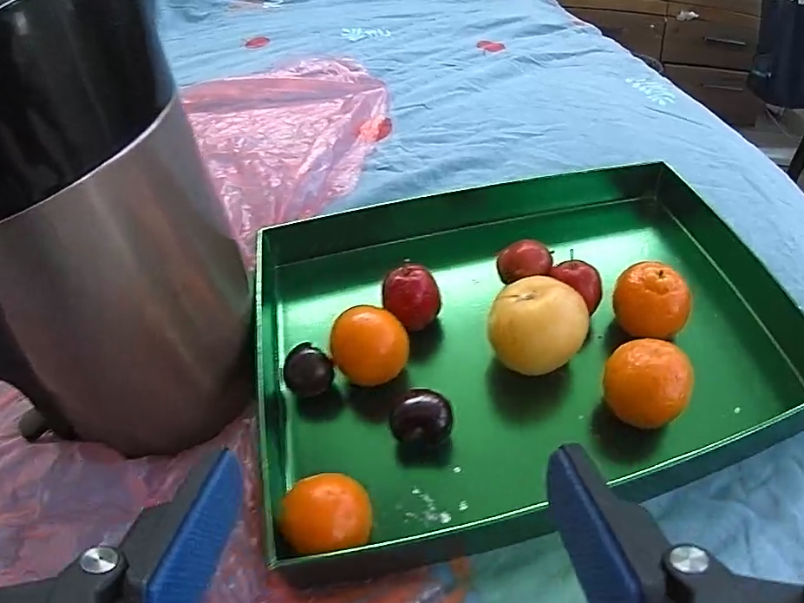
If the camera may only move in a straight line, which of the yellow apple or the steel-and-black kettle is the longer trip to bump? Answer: the yellow apple
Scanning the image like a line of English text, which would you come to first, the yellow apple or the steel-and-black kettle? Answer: the steel-and-black kettle
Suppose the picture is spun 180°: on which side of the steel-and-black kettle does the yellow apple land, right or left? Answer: left
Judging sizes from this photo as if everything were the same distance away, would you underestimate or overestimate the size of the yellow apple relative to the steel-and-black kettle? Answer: underestimate
